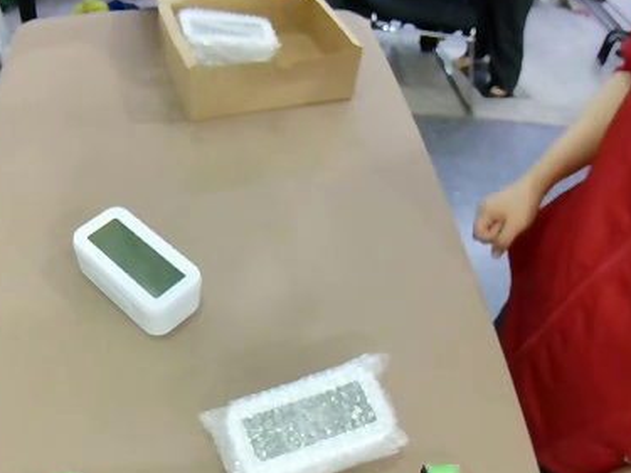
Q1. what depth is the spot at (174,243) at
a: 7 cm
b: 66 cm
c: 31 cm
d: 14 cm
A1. b

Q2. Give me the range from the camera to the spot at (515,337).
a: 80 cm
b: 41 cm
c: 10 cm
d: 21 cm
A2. a

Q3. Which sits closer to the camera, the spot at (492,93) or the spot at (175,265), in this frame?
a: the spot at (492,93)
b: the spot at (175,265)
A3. b

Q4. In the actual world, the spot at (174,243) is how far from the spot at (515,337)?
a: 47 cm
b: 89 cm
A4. a

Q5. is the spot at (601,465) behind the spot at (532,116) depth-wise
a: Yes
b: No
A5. b

